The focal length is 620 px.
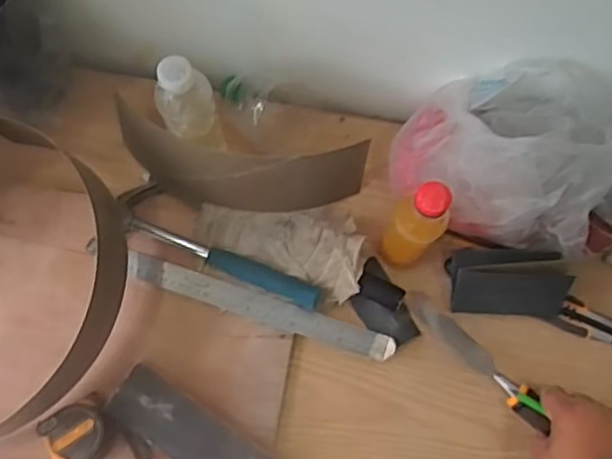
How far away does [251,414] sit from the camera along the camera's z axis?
0.640 meters

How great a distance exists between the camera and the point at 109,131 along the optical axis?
28.67 inches

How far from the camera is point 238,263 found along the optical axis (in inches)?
26.60

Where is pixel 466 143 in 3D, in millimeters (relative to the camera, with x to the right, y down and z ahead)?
(157, -84, 607)

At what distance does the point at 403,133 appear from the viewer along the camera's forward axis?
26.17 inches

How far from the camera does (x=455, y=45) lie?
66.1 cm

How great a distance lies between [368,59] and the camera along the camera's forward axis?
0.691 meters

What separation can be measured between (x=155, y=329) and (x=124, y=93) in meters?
0.273

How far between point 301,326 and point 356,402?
9.7 centimetres

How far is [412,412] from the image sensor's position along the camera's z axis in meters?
0.639

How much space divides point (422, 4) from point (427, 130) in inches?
5.17

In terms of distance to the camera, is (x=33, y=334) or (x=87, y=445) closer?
(x=87, y=445)

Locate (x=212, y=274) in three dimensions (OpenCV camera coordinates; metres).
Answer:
(-0.102, 0.049, 0.675)

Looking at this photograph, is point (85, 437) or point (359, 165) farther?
point (359, 165)

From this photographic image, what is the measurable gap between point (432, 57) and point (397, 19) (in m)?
0.056

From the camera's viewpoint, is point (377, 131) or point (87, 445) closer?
point (87, 445)

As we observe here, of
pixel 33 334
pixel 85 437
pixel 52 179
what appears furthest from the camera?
pixel 52 179

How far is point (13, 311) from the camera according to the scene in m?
0.669

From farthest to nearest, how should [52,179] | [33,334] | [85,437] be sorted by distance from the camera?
[52,179] → [33,334] → [85,437]

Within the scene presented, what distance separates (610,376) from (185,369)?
0.449m

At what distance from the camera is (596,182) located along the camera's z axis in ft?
1.925

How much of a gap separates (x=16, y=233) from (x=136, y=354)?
199mm

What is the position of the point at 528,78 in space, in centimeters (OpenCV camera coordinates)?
(21.7, -14.7, 60.3)
